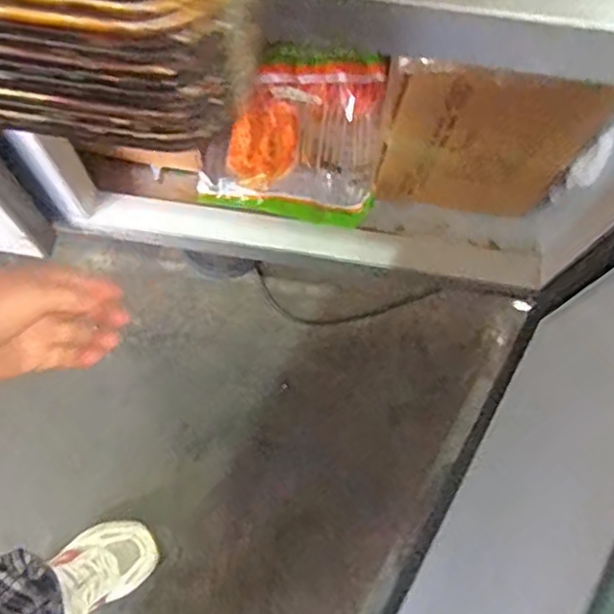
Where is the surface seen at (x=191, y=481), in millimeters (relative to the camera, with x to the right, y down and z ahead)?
(-180, 270, 1075)

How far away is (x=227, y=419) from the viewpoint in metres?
1.090

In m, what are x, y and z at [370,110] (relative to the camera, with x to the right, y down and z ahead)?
(0.092, -0.290, 1.014)

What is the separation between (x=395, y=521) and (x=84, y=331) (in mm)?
704

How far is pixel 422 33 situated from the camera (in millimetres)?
976

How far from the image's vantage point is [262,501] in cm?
107.9

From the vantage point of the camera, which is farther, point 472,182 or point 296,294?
point 296,294

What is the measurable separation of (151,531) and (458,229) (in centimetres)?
64.4

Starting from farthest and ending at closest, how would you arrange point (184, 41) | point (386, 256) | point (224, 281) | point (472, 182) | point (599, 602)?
point (224, 281)
point (386, 256)
point (472, 182)
point (599, 602)
point (184, 41)

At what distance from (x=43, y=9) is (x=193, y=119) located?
8.7 centimetres

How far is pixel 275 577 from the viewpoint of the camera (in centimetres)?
106.3

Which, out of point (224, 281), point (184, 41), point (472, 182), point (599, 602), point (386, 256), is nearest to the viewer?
point (184, 41)

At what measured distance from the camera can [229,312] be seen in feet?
3.773

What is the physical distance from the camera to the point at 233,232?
98.6 cm

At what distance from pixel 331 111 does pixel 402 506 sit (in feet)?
1.983

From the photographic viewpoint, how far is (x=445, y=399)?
1.101 metres

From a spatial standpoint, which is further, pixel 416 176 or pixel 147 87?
pixel 416 176

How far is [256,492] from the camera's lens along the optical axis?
107.9 centimetres

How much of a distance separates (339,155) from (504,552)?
0.571 m

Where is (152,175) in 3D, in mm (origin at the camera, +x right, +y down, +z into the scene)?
(-234, -199, 1026)

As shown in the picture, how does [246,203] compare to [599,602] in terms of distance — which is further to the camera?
[246,203]

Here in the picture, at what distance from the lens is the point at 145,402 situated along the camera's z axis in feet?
3.573

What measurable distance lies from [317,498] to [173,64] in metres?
0.894
